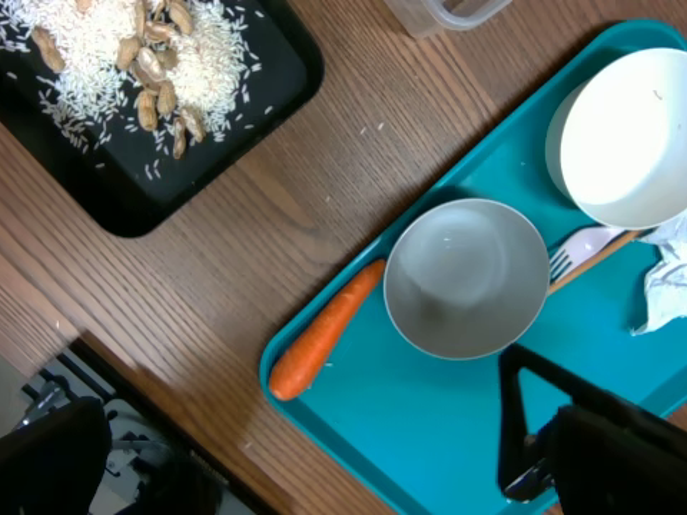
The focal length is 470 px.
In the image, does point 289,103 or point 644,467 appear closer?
point 644,467

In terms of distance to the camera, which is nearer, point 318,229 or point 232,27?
point 232,27

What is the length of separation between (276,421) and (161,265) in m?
0.165

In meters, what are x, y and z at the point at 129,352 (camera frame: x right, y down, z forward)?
(-0.173, 0.077, 0.370)

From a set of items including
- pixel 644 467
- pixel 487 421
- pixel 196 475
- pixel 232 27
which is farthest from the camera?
pixel 487 421

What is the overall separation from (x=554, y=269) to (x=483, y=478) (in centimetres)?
20.8

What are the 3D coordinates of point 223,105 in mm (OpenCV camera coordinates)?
(-84, -107, 323)

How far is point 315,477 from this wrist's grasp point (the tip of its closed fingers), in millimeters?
363

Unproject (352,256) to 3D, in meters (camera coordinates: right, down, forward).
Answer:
(0.007, -0.001, 0.367)

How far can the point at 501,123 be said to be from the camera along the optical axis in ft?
1.105

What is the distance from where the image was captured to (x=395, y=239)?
363mm

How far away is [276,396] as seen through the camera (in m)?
0.365

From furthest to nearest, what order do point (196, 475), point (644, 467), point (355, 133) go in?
1. point (196, 475)
2. point (355, 133)
3. point (644, 467)

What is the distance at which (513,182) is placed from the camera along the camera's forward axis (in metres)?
0.362

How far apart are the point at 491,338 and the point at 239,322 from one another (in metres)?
0.198

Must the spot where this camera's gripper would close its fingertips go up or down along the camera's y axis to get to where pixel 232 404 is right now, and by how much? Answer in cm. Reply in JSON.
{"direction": "down", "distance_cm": 9.0}

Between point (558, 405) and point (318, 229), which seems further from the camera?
point (558, 405)

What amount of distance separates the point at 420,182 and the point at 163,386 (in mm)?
266

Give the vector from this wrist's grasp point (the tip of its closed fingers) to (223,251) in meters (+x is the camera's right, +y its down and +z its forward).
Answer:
(-0.089, -0.039, 0.261)

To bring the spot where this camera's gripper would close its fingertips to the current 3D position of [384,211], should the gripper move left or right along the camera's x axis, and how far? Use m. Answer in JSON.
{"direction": "right", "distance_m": 0.035}

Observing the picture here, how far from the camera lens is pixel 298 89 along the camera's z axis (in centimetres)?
32.9

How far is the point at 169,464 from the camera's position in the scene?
0.367 m

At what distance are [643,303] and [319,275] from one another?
0.277 meters

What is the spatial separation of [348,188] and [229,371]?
179mm

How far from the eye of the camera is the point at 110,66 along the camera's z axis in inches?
12.16

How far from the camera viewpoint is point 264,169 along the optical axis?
34.3 centimetres

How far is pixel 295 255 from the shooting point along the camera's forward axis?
14.26 inches
